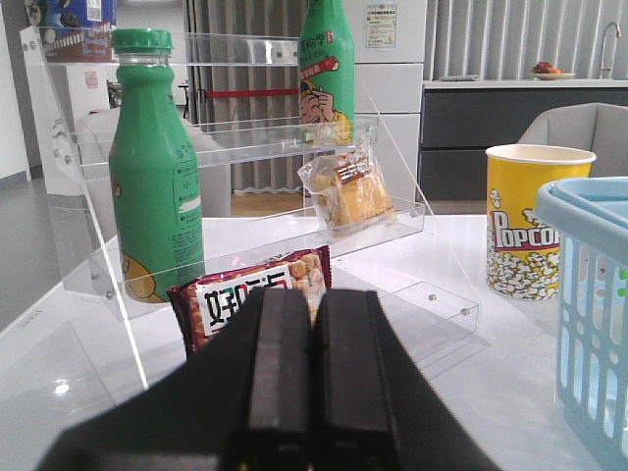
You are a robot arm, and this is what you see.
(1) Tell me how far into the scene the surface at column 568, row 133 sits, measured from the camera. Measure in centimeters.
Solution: 160.4 centimeters or so.
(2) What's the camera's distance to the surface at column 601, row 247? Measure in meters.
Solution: I'd estimate 0.290 meters.
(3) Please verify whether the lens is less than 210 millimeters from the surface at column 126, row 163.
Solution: No
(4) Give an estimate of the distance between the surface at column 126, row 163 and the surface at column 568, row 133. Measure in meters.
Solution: It comes to 1.604 meters.
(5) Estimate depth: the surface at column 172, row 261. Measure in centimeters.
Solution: Its depth is about 37.4 centimeters.
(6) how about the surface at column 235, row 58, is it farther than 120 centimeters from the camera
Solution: No
